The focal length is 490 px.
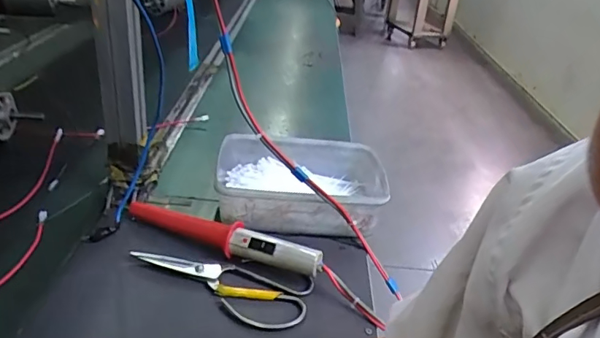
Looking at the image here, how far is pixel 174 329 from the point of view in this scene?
483mm

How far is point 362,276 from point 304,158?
0.193 meters

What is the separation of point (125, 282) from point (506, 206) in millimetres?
413

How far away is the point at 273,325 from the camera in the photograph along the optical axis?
49.4 cm

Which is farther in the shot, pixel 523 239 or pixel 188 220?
pixel 188 220

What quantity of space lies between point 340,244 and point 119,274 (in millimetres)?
264

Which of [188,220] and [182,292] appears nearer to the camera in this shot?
[182,292]

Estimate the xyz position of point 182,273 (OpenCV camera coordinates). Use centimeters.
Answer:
(-13.1, 11.6, 54.5)

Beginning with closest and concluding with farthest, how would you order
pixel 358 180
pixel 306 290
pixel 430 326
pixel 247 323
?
1. pixel 430 326
2. pixel 247 323
3. pixel 306 290
4. pixel 358 180

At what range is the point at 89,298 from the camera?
50.5cm

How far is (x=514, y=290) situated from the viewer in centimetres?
24.6

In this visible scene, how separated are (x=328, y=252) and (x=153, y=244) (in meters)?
0.216

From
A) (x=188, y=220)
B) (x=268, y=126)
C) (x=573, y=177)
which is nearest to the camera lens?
(x=573, y=177)

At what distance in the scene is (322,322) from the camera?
50.5 cm

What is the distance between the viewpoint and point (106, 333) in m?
0.473

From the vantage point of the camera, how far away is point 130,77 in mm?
670

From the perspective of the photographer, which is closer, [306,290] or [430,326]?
[430,326]

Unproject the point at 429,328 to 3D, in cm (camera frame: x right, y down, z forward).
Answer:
(8.4, 10.3, 31.7)

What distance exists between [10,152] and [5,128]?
41 millimetres

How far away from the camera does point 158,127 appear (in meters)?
0.877

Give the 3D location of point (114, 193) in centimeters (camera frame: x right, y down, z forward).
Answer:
(-24.2, 3.3, 64.3)

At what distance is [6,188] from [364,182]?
0.591 meters

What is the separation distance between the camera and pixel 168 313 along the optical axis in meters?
0.499
